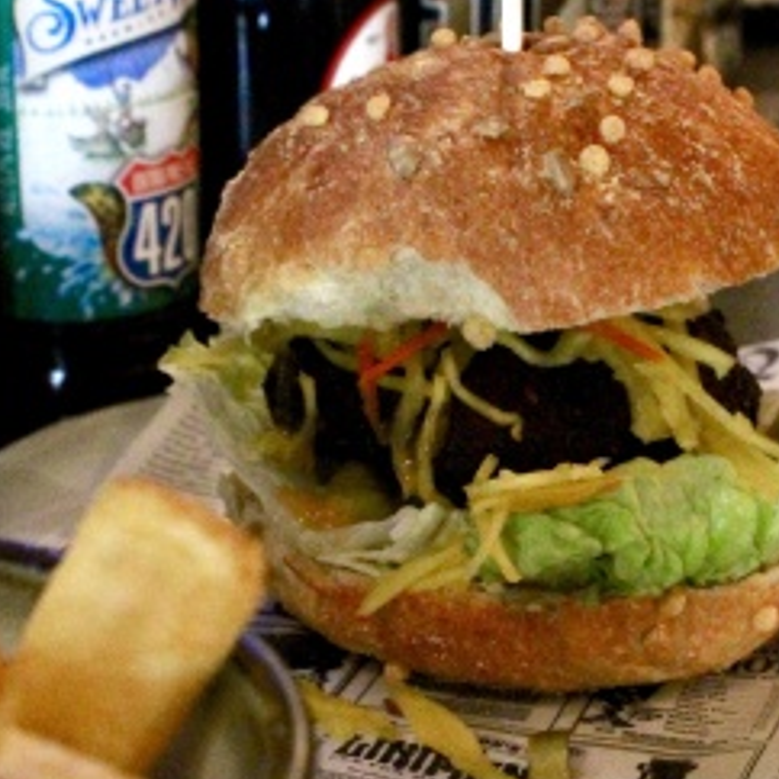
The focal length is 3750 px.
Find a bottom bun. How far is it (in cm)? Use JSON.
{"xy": [552, 626], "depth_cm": 69.4}
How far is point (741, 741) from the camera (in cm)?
67.9
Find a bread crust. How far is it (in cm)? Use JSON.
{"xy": [513, 194], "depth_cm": 69.9}
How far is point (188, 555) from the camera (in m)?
0.471
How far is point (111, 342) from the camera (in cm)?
80.9
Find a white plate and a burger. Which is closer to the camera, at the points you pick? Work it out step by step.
White plate: at (104, 436), depth ≈ 79.7 cm
Burger: at (526, 368), depth ≈ 71.3 cm
Comparison: 71.3 < 79.7
Closer to the camera: burger
